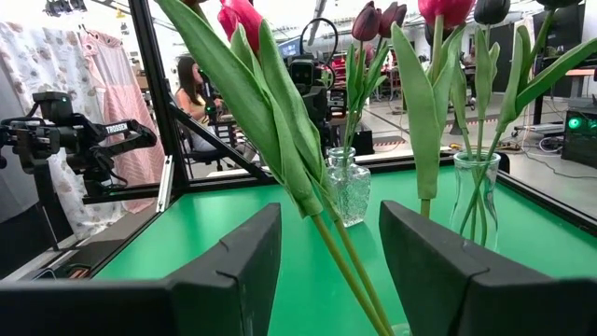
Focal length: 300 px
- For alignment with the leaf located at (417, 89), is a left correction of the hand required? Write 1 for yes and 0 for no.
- 0
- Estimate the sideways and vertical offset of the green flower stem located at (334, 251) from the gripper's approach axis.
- Right by 0.008 metres / down by 0.038 metres
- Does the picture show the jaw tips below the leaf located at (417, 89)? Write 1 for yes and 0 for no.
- 1
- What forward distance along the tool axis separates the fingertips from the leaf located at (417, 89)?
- Around 0.084 metres
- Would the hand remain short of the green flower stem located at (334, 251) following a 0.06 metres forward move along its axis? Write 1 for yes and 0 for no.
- 0
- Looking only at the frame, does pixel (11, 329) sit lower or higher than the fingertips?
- Lower
